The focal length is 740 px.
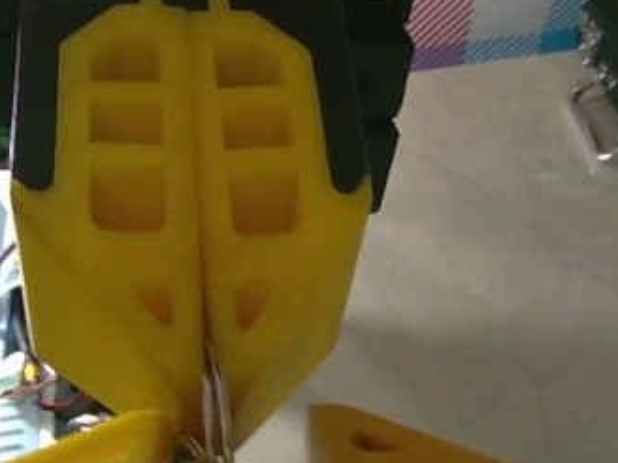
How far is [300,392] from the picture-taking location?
0.51 m

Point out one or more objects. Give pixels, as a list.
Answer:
- keyring (211, 448)

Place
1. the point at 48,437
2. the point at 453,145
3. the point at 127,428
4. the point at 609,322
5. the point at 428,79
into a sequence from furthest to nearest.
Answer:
the point at 428,79
the point at 453,145
the point at 609,322
the point at 48,437
the point at 127,428

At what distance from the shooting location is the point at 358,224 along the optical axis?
10.3 centimetres

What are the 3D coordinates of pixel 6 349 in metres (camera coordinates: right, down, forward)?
(-0.221, 0.087, 0.529)

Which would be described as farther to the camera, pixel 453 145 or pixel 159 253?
pixel 453 145

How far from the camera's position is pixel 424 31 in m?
0.80

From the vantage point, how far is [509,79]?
29.58 inches

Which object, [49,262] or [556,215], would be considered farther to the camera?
[556,215]

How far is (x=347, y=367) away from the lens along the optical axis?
1.722 feet

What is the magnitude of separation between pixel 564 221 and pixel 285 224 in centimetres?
55.4

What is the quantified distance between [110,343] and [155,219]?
0.73 inches

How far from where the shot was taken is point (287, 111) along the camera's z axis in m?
0.11

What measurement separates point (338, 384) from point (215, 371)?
0.43 m

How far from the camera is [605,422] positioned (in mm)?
503

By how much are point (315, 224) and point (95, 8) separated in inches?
1.97

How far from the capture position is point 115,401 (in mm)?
100

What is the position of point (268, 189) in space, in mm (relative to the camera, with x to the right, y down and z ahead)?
(-6, -6, 104)
